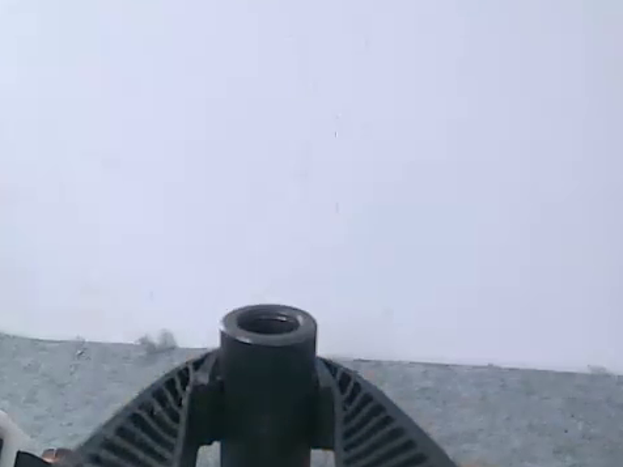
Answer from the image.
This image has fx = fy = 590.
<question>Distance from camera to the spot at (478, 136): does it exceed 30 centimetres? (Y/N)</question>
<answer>Y</answer>
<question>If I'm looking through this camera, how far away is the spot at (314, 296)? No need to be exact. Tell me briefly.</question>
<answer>48 centimetres, roughly.</answer>
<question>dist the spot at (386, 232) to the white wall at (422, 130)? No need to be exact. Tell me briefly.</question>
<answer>Approximately 8 centimetres.</answer>
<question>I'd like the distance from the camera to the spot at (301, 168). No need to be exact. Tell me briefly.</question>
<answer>Somewhere near 45 centimetres.</answer>
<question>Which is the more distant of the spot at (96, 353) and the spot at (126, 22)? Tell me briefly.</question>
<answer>the spot at (96, 353)</answer>
